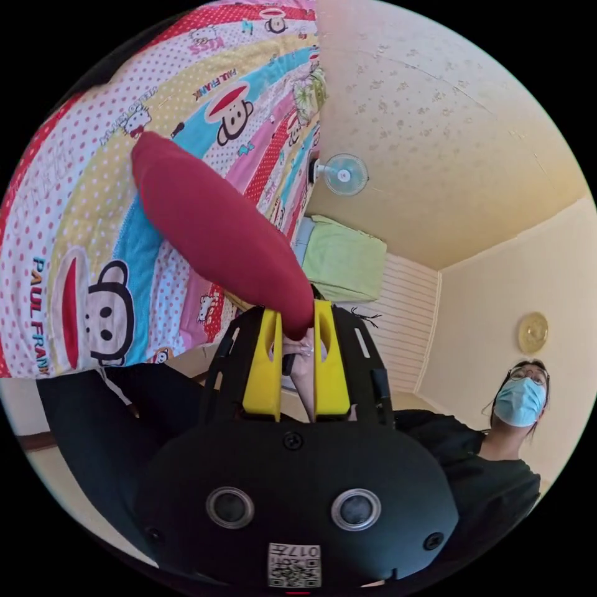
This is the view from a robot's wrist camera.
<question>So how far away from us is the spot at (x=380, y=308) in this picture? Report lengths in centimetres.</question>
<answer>237.6</answer>
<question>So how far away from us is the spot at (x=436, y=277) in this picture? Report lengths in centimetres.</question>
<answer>245.2</answer>
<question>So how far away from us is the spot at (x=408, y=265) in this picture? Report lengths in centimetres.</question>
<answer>243.8</answer>
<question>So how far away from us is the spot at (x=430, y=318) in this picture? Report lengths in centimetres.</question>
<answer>240.8</answer>
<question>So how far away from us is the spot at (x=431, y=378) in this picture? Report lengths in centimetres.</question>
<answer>210.5</answer>
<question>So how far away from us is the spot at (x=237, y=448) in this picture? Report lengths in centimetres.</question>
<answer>4.3</answer>
